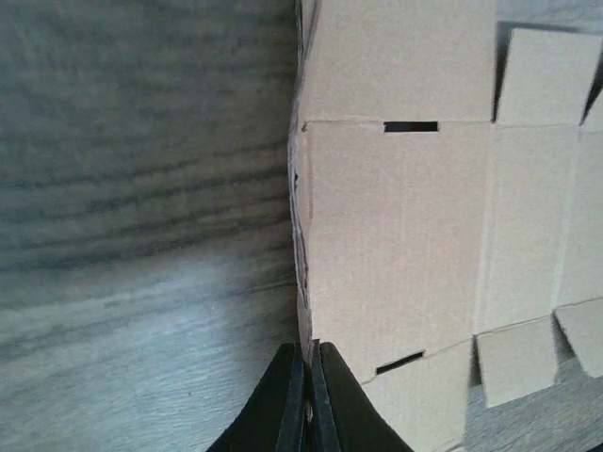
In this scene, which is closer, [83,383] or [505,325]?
[83,383]

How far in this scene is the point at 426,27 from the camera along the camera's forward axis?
0.149 metres

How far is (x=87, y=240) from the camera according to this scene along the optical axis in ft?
0.407

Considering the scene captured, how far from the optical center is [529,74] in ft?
0.568

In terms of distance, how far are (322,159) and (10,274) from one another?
113 mm

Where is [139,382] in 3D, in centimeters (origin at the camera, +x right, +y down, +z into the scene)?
(-6.3, 5.9, 14.0)

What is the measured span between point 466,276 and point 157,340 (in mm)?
147

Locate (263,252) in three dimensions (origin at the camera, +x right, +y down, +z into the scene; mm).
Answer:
(-17, 9, 147)

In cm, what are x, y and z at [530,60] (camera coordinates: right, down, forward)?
(10.6, -7.9, 17.1)

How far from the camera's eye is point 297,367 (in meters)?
0.077

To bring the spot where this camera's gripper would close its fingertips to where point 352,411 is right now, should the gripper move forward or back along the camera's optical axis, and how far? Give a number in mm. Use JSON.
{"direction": "back", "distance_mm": 36}

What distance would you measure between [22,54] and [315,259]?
116 mm

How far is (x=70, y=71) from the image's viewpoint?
0.113m

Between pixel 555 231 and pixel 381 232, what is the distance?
11.7 cm

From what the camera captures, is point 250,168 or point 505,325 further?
point 505,325

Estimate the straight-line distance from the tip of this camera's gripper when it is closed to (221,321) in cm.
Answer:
6.1

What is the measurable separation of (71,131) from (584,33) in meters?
0.234

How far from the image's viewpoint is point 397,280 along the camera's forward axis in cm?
16.8

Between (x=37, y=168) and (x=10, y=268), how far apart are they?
1.34 inches

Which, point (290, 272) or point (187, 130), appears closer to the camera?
point (187, 130)

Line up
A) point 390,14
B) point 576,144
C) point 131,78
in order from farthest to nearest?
point 576,144, point 390,14, point 131,78

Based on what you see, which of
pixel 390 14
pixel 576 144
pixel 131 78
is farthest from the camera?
pixel 576 144

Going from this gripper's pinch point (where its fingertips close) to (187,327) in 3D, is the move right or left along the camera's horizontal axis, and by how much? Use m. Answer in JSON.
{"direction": "left", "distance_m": 0.046}

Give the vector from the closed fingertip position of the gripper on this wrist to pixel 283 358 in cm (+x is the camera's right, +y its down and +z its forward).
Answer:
(-0.5, -0.6, -1.4)

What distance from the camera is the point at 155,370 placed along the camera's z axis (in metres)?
0.141

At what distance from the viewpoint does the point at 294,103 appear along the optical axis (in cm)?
13.8

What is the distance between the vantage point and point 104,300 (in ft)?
0.425
